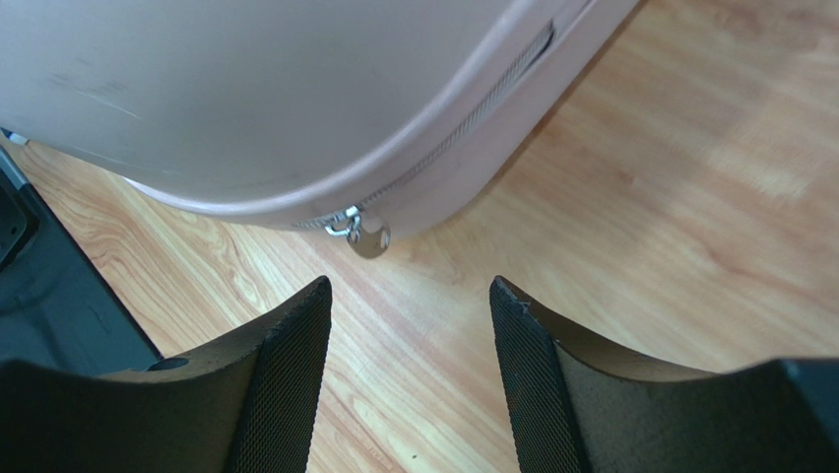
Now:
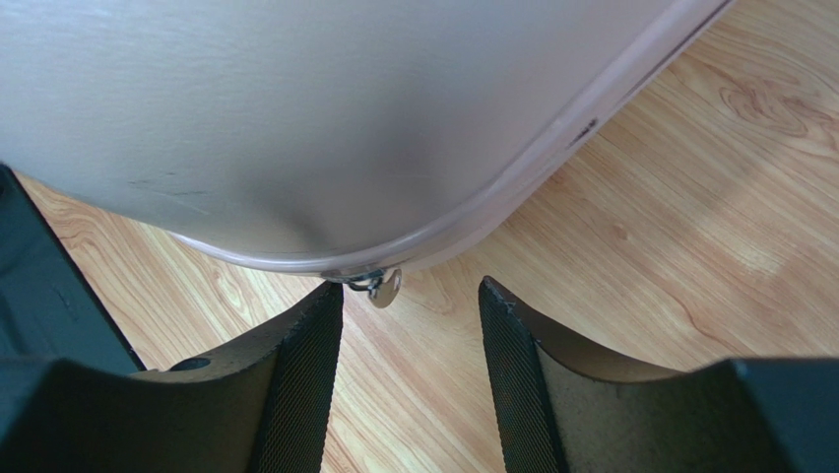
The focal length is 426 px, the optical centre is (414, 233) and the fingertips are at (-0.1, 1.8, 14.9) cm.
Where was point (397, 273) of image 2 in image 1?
[385, 229]
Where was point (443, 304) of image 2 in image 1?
[452, 273]
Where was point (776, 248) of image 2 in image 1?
[799, 169]
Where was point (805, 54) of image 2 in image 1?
out of view
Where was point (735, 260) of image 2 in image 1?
[753, 188]
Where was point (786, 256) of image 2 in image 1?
[811, 176]
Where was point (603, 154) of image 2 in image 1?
[598, 102]
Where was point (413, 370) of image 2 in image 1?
[428, 343]
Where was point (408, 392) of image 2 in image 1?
[426, 366]
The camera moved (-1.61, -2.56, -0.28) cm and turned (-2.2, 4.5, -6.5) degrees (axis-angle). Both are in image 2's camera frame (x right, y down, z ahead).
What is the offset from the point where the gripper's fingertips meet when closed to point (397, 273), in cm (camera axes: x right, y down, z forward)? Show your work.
In image 1: (385, 229)
Lens distortion: small
Corrected for the turn = (385, 229) rotated by (2.2, -4.5, 6.5) degrees = (353, 207)
Parallax in y = 207 - 273 = -66 px
Pixels from centre = 207 - 233 = -26 px
Depth = (focal length * move down - pixels from centre * move ahead) / parallax = (426 * (-2.56) - (-26) * (-0.28)) / (-66) = (-1090.56 - 7.28) / (-66) = -1097.84 / (-66) = 16.6 cm
Right of the camera = (x - centre x) * depth / focal length = (397 - 414) * 16.6 / 426 = -0.7 cm
Down from the camera = (y - centre y) * depth / focal length = (273 - 233) * 16.6 / 426 = 1.6 cm
Offset = (right, down, depth) - fingertips = (-0.7, 1.6, 16.6) - (-0.1, 1.8, 14.9) = (-0.6, -0.2, 1.7) cm
Between the fingers? maybe
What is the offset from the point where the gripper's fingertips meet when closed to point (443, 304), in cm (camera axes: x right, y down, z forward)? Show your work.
In image 1: (452, 273)
Lens distortion: small
Corrected for the turn = (452, 273) rotated by (2.2, -4.5, 6.5) degrees = (415, 259)
Parallax in y = 259 - 304 = -45 px
Pixels from centre = 259 - 233 = 26 px
Depth = (focal length * move down - pixels from centre * move ahead) / parallax = (426 * (-2.56) - 26 * (-0.28)) / (-45) = (-1090.56 - (-7.28)) / (-45) = -1083.28 / (-45) = 24.1 cm
Right of the camera = (x - centre x) * depth / focal length = (443 - 414) * 24.1 / 426 = 1.6 cm
Down from the camera = (y - centre y) * depth / focal length = (304 - 233) * 24.1 / 426 = 4.0 cm
Offset = (right, down, depth) - fingertips = (1.6, 4.0, 24.1) - (-0.1, 1.8, 14.9) = (1.7, 2.2, 9.2) cm
Between the fingers? no
